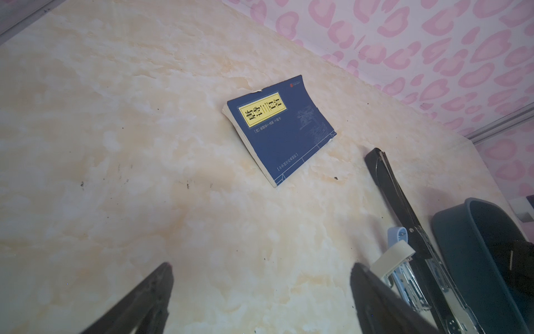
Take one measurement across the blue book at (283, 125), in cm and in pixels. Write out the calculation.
True size ~ 12.6 cm
Edge pixels: (260, 90), (306, 160)
Size in pixels = sqrt((306 - 260)**2 + (160 - 90)**2) = 84 px
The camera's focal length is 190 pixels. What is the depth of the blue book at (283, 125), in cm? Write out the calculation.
Distance = focal length * true size / size in pixels = 190 * 12.6 / 84 = 28.5 cm
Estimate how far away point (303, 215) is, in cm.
26.2
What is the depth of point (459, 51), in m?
0.491
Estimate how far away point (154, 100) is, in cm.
25.0
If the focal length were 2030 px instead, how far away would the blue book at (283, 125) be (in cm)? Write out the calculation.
Distance = focal length * true size / size in pixels = 2030 * 12.6 / 84 = 304.5 cm
